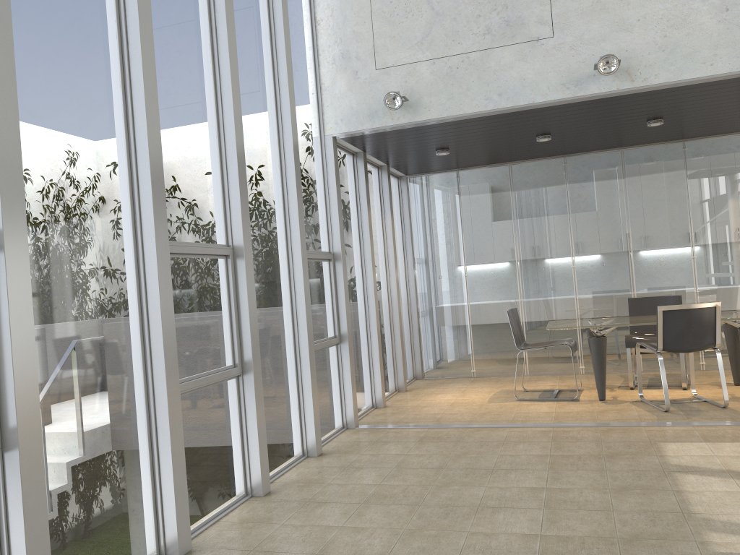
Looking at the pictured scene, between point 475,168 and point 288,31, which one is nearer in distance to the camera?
point 288,31

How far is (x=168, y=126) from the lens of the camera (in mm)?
3625

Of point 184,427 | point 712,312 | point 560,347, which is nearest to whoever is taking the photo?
point 184,427

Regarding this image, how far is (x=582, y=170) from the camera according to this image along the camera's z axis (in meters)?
7.82

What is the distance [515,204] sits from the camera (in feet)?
26.6

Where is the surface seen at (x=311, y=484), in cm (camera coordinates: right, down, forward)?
(-39, 138, 428)

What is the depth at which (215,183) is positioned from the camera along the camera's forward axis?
13.4 ft

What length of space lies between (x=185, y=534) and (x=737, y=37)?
5.14 metres

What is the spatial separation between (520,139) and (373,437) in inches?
136

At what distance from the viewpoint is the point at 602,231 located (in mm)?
7775

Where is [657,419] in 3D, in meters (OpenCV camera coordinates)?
(2.39, 1.18, 5.31)

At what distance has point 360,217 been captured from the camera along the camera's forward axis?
6.76 metres

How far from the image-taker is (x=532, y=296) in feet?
26.4

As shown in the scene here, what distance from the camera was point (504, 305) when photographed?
8152mm

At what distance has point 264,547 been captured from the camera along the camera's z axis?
10.8 ft

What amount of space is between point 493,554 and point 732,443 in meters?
2.45

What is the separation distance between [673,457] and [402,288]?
4502mm

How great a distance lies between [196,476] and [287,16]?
3.54m

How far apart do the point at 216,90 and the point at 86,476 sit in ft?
8.16

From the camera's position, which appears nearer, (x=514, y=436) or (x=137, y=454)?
(x=137, y=454)

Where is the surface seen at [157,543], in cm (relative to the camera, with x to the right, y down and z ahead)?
(-108, 135, 325)

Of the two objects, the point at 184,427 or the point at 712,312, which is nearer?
the point at 184,427

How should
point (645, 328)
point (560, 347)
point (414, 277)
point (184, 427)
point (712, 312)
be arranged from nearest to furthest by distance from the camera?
point (184, 427) < point (712, 312) < point (645, 328) < point (560, 347) < point (414, 277)
